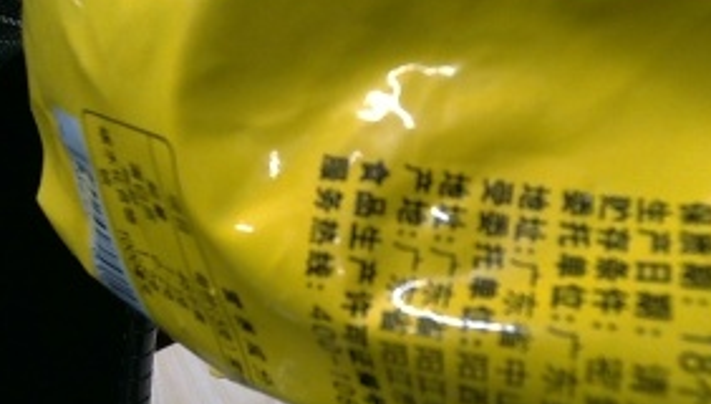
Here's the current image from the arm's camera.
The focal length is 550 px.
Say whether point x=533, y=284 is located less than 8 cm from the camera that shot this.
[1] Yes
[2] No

[1]

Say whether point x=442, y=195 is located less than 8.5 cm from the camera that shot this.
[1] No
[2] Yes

[2]

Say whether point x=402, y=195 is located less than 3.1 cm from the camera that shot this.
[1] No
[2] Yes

[1]

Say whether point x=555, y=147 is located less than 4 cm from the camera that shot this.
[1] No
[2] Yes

[1]

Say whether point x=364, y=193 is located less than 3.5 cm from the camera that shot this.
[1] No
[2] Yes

[1]

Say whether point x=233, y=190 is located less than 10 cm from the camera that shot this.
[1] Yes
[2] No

[1]

